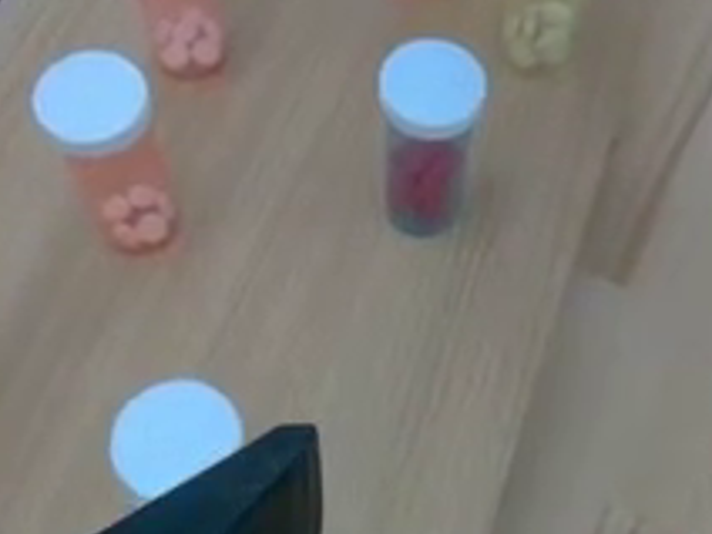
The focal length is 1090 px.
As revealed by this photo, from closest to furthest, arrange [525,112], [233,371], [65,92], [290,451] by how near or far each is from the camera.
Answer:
[290,451], [65,92], [233,371], [525,112]

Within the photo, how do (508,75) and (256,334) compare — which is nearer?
(256,334)

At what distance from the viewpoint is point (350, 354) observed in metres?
0.304

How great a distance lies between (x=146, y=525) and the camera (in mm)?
83

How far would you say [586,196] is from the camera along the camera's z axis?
1.074 ft

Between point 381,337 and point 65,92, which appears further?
point 381,337

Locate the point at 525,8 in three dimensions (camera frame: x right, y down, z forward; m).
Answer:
(0.052, -0.078, 0.327)

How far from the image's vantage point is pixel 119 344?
1.005 feet

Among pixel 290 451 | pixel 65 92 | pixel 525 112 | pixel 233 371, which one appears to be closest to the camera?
pixel 290 451

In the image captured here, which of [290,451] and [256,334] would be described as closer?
[290,451]

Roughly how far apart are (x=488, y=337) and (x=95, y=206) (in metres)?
0.113

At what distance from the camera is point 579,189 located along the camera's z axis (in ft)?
1.076

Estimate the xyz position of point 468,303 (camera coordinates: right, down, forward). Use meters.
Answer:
(0.033, 0.011, 0.311)

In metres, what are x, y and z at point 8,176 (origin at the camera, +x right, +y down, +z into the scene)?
(-0.099, -0.026, 0.330)

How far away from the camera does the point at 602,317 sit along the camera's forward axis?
1.176 ft

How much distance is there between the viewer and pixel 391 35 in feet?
1.159

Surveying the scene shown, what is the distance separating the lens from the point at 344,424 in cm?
29.5

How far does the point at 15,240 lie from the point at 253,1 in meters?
0.107

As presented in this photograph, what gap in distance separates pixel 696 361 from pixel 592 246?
0.175ft

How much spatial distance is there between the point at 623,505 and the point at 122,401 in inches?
5.99

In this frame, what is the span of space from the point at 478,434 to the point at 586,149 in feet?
0.326

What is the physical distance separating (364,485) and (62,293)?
0.100 metres

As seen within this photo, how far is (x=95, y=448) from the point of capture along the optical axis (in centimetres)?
29.3
